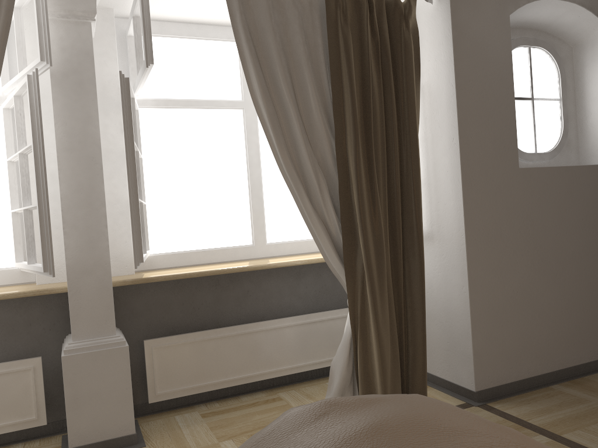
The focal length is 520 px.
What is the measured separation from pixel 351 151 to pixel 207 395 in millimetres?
1693

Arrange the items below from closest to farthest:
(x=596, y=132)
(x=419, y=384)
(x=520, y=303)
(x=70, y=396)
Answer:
1. (x=70, y=396)
2. (x=419, y=384)
3. (x=520, y=303)
4. (x=596, y=132)

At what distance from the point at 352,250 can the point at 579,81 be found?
2067 millimetres

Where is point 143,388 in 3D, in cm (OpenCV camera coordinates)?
(-89, 94, 295)

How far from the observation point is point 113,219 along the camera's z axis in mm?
2895

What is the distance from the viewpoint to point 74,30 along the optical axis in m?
2.49

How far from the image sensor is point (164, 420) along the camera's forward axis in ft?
9.28

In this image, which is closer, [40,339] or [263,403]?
[40,339]

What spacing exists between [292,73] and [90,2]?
103 cm

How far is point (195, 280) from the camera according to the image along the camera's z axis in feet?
10.1

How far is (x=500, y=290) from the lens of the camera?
2.84 meters

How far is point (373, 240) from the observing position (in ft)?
8.49

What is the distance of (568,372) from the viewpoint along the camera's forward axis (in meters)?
3.04

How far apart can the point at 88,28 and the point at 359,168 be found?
1482 mm

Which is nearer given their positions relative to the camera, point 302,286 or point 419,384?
point 419,384

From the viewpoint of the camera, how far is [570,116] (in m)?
3.41

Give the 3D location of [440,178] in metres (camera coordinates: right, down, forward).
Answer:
(0.79, -0.26, 2.90)

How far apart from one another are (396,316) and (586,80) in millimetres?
2047

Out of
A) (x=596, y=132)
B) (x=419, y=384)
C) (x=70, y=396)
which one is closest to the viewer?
(x=70, y=396)

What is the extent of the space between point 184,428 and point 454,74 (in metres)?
2.34

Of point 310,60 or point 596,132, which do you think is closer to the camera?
point 310,60

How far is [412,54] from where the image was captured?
8.91 ft

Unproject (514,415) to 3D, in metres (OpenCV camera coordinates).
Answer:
(1.07, 0.95, 2.57)
